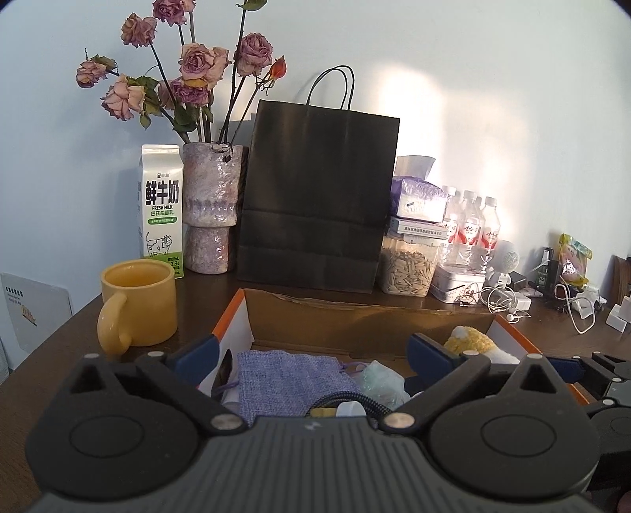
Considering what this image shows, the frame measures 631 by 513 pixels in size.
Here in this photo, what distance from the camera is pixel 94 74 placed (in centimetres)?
33.0

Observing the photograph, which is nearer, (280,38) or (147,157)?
(147,157)

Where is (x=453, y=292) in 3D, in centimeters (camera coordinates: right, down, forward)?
(27.6, 5.7, 53.1)

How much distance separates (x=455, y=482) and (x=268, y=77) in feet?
1.387

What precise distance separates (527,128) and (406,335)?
2.213 ft

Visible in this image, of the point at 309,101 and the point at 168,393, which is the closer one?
the point at 168,393

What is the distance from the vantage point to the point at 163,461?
0.137 ft

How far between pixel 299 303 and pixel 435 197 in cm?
32.3

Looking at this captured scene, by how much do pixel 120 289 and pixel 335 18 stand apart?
64.9 cm

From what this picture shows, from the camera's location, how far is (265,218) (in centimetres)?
50.2

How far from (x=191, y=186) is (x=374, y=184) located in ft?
1.033

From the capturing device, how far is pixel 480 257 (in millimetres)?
616

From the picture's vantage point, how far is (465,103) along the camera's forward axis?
546 millimetres

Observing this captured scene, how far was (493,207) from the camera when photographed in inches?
23.49

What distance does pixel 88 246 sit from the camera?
23.62 inches

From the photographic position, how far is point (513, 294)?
21.52 inches

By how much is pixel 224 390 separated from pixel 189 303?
24.9 centimetres

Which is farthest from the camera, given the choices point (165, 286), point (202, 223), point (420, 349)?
point (202, 223)

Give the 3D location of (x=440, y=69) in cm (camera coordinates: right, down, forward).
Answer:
(29.1, -44.2, 52.0)

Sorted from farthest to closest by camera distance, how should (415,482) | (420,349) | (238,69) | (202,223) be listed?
(202,223) > (238,69) > (420,349) > (415,482)

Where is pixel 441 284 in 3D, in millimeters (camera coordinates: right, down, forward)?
(254, 42, 546)

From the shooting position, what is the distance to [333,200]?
49.8cm

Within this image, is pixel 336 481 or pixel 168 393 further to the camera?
pixel 168 393
